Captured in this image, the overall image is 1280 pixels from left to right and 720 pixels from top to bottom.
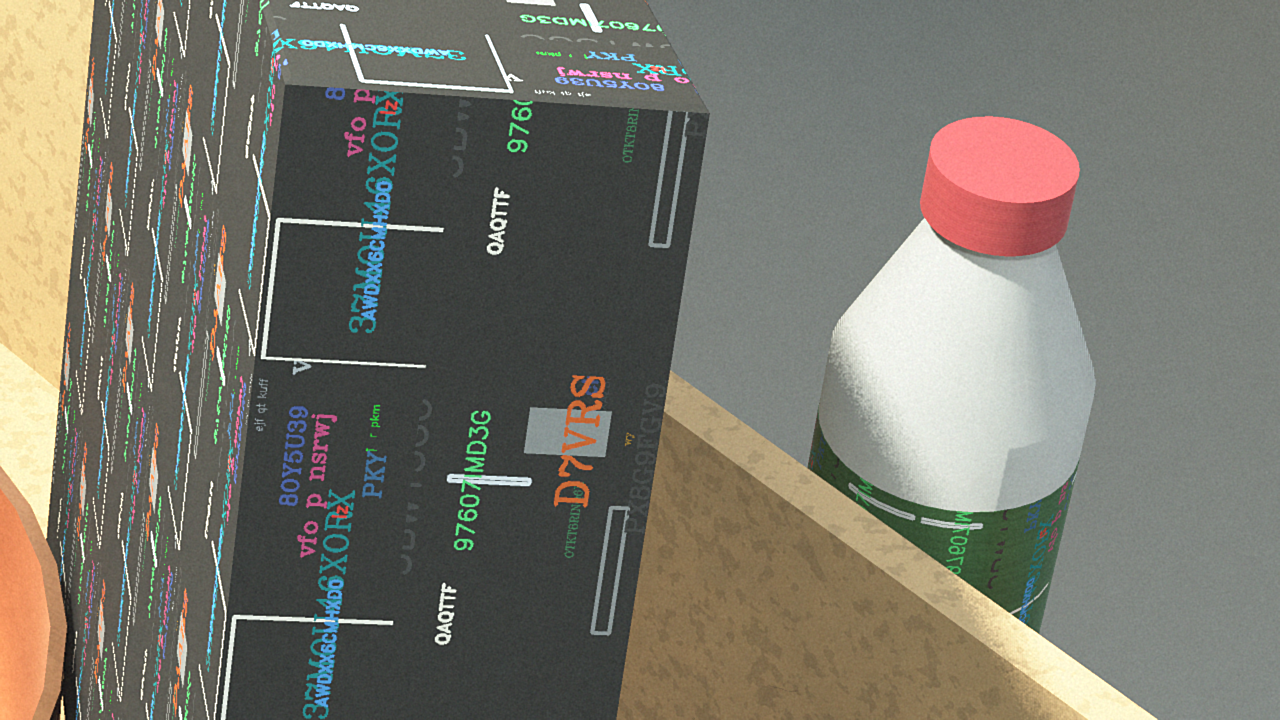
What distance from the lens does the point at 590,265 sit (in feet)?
1.641

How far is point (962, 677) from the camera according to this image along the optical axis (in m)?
0.753

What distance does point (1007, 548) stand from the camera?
2.677 ft

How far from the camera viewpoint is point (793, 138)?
2.719 m

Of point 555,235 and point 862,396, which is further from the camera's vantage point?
point 862,396

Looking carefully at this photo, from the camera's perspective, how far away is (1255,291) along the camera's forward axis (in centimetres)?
263.6

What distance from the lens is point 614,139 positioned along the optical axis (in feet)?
1.620

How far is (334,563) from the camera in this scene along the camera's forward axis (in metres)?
0.511

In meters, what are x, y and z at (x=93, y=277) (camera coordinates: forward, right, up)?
(0.730, -0.101, 0.015)

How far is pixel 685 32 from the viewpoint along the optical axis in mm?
2811

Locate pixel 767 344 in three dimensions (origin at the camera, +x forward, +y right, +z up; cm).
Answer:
(252.7, 8.1, 1.0)

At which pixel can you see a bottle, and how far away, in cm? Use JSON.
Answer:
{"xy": [969, 369], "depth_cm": 79.3}

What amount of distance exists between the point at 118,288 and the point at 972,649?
0.589 feet

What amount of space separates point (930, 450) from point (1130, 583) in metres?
1.601

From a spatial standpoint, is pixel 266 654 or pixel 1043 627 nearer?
pixel 266 654

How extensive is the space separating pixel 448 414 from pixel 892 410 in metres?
0.303

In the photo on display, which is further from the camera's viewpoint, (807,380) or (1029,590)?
(807,380)

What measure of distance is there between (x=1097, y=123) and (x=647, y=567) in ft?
6.567
